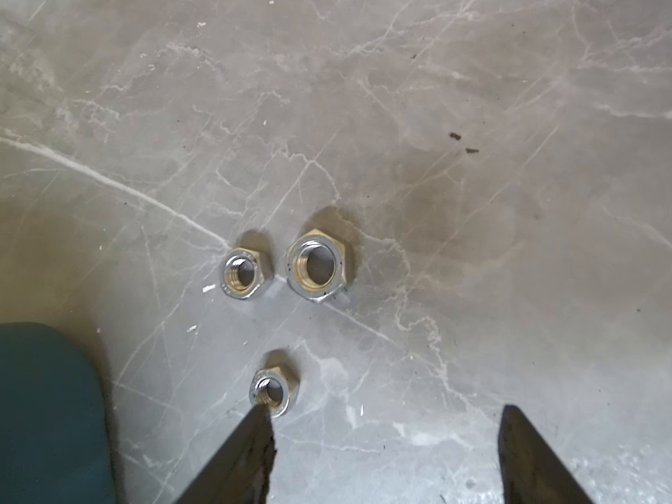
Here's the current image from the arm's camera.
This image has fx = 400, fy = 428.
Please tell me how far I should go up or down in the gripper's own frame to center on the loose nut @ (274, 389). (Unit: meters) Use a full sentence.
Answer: The up/down offset of the loose nut @ (274, 389) from the tool axis, in the gripper frame, is 0.050m down.
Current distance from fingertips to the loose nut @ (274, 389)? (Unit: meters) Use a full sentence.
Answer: The gap from the gripper tips to the loose nut @ (274, 389) is around 0.082m.
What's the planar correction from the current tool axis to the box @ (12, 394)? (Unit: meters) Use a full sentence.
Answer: The alignment correction needed for the box @ (12, 394) in the gripper frame is 0.129m to the left and 0.033m down.
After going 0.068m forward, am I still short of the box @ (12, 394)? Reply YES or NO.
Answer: NO.
